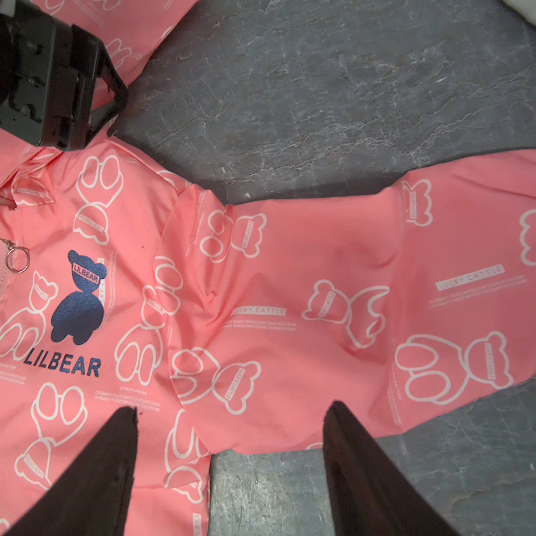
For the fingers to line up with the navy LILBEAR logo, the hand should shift 12 centimeters left.
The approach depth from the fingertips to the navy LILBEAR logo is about 13 centimeters.
